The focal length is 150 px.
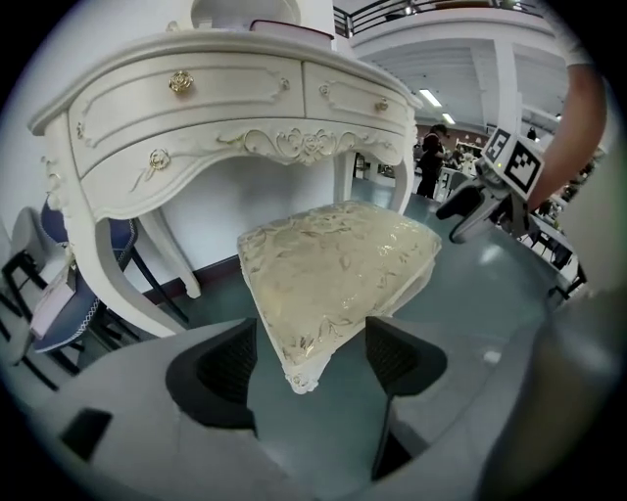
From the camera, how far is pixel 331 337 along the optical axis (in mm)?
128

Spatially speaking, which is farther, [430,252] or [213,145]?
[430,252]

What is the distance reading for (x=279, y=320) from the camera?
136mm

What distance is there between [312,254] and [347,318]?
93mm

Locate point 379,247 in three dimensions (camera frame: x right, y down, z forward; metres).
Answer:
(0.098, 0.000, 0.208)

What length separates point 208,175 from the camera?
18.31 inches

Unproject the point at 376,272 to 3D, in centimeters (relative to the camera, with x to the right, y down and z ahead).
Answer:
(7.9, 3.2, 17.5)

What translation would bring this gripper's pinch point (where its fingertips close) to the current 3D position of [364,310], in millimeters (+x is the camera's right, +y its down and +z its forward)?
(47, 15, 36)

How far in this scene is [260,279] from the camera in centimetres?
17.5

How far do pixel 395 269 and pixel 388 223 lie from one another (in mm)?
113

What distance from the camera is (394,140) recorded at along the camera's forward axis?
0.34 meters

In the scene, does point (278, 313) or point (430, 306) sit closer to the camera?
point (278, 313)

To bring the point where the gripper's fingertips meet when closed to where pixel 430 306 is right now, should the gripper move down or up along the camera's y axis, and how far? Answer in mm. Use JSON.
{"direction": "down", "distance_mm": 234}

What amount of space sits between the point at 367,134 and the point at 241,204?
1.822 feet

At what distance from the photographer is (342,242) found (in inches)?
8.54

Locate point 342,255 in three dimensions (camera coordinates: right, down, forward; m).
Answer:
(0.039, 0.011, 0.196)

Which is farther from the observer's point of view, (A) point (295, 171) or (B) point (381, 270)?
(A) point (295, 171)

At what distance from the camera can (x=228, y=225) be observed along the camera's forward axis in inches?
24.32

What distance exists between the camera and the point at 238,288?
67.0 cm

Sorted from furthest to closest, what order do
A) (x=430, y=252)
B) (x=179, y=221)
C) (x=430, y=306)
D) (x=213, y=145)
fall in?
(x=430, y=306)
(x=179, y=221)
(x=430, y=252)
(x=213, y=145)

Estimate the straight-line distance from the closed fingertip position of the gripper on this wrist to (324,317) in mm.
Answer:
31

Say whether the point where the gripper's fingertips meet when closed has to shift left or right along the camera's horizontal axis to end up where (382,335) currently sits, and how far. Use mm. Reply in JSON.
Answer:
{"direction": "right", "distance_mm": 29}

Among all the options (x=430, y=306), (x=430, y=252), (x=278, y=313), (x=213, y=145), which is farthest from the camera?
(x=430, y=306)

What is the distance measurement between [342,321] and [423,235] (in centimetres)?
22.2

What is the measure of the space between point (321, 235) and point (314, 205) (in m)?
0.66

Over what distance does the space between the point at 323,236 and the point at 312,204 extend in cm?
64.6

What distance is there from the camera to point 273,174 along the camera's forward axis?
2.027 ft
